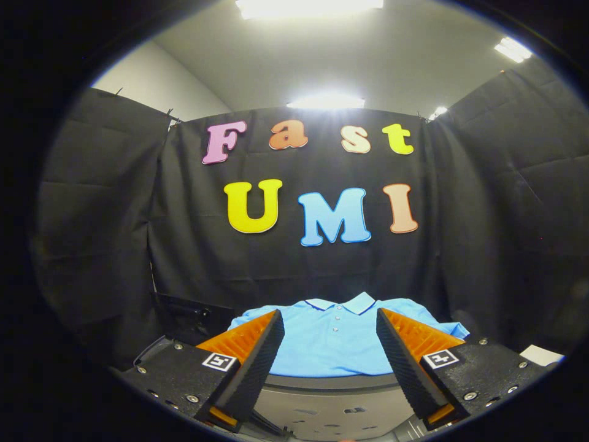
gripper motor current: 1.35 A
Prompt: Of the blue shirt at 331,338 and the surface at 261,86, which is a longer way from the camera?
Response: the surface at 261,86

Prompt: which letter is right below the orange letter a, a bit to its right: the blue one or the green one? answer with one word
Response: blue

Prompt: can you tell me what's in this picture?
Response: a gripper with two fingers faces a light blue collared shirt laid on a surface, with colorful letters spelling "fast umi" on a black curtain behind it.

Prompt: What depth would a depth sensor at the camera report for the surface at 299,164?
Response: about 42.3 inches

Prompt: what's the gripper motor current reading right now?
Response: 1.35 A

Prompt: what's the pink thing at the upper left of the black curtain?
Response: a letter f

